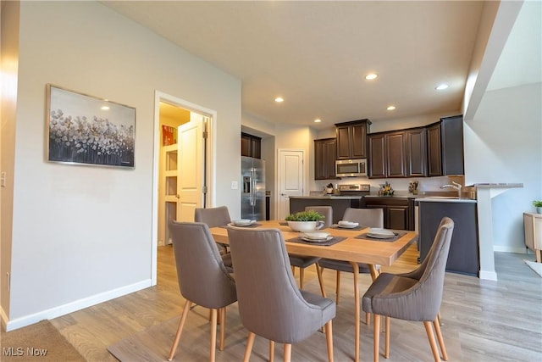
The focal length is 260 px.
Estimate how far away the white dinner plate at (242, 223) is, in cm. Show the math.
Edge pixels: (227, 224), (256, 224)
True size ≈ 24.4 cm
Apparent size = 256 − 227 = 29 px
Depth = focal length × true size ÷ apparent size = 260 × 24.4 ÷ 29 = 218.8 cm
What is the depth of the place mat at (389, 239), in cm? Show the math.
Edge pixels: (355, 238), (402, 236)
True size ≈ 31.1 cm
Apparent size = √((402 − 355)² + (238 − 236)²) = 47 px
Depth = focal length × true size ÷ apparent size = 260 × 31.1 ÷ 47 = 172.0 cm
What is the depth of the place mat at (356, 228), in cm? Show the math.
Edge pixels: (330, 226), (366, 228)
True size ≈ 29.9 cm
Apparent size = √((366 − 330)² + (228 − 226)²) = 36 px
Depth = focal length × true size ÷ apparent size = 260 × 29.9 ÷ 36 = 215.9 cm
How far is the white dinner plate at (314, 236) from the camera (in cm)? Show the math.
Edge pixels: (301, 235), (329, 235)
True size ≈ 17.0 cm
Apparent size = 329 − 301 = 28 px
Depth = focal length × true size ÷ apparent size = 260 × 17.0 ÷ 28 = 157.9 cm
